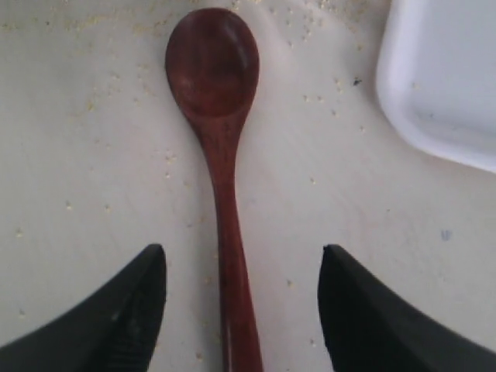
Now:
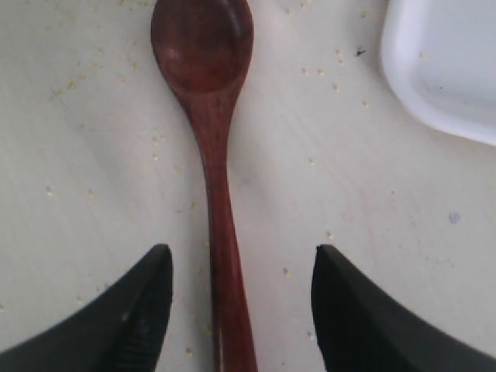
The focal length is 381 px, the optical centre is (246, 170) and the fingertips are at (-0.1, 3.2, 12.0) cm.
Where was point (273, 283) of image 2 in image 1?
[278, 294]
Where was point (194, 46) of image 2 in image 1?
[204, 75]
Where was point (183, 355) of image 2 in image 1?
[194, 360]
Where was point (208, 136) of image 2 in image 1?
[218, 157]
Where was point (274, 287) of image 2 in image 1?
[279, 298]
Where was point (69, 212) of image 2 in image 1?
[86, 224]
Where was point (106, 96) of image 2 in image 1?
[123, 119]
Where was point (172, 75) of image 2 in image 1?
[184, 101]
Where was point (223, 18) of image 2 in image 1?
[232, 52]
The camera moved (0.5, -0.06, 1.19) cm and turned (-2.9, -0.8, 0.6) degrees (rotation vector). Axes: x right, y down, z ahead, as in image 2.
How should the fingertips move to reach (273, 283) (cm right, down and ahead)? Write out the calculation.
In image 1: (278, 294)
Lens distortion: small
With the camera's turn undone = (278, 294) rotated by (2.9, 0.8, -0.6) degrees = (284, 273)
Shift in x = 284 - 273 = 11 px
Pixels from centre = 284 - 246 = 38 px
Depth = (focal length * move right - pixels from centre * move ahead) / shift = (381 * 0.5 - 38 * 1.19) / 11 = (190.5 - 45.22) / 11 = 145.28 / 11 = 13.2 cm
Right of the camera = (x - centre x) * depth / focal length = (273 - 246) * 13.2 / 381 = 0.9 cm
Down from the camera = (y - centre y) * depth / focal length = (283 - 170) * 13.2 / 381 = 3.9 cm
From the fingertips = (right, down, depth) - fingertips = (0.9, 3.9, 13.2) - (-0.1, 3.2, 12.0) = (1.0, 0.7, 1.2) cm
Between the fingers? maybe
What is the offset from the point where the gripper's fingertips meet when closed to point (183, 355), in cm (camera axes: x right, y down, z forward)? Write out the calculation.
In image 1: (194, 360)
Lens distortion: small
With the camera's turn undone = (194, 360) rotated by (2.9, 0.8, -0.6) degrees = (202, 337)
Shift in x = 202 - 183 = 19 px
Pixels from centre = 202 - 246 = -44 px
Depth = (focal length * move right - pixels from centre * move ahead) / shift = (381 * 0.5 - (-44) * 1.19) / 19 = (190.5 - (-52.36)) / 19 = 242.86 / 19 = 12.8 cm
Right of the camera = (x - centre x) * depth / focal length = (183 - 246) * 12.8 / 381 = -2.1 cm
Down from the camera = (y - centre y) * depth / focal length = (355 - 170) * 12.8 / 381 = 6.2 cm
From the fingertips = (right, down, depth) - fingertips = (-2.1, 6.2, 12.8) - (-0.1, 3.2, 12.0) = (-2.0, 3.0, 0.8) cm
Between the fingers? no
